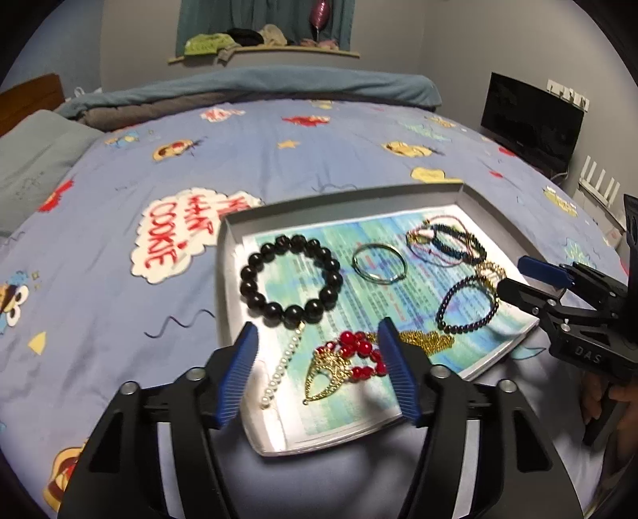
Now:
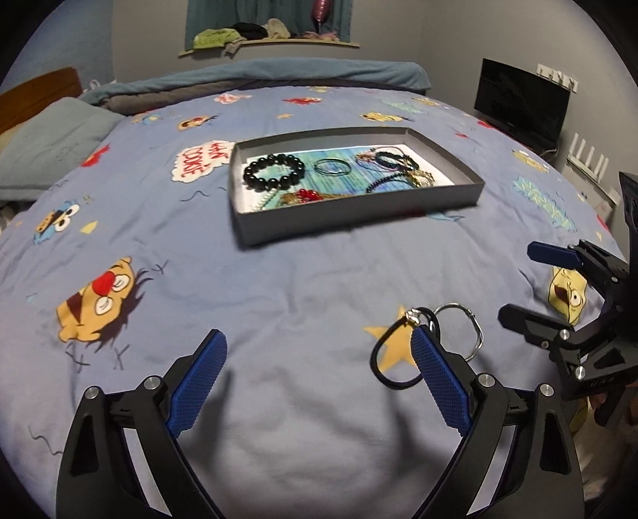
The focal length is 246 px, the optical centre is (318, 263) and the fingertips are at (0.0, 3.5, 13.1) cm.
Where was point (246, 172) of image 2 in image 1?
[245, 279]
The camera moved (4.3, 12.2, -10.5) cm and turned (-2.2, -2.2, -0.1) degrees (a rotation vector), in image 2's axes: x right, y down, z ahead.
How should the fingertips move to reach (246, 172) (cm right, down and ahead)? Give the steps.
Match in image 1: (245, 279)
Lens distortion: too large to triangulate
Depth ≈ 28.7 cm
Right of the camera ≈ -9.2 cm
Down from the camera ≈ -11.6 cm
Offset = (right, down, depth) − fingertips = (-9.2, -11.6, 28.7) − (0.0, 3.5, 13.1) = (-9.2, -15.1, 15.6) cm
Between the fingers? no
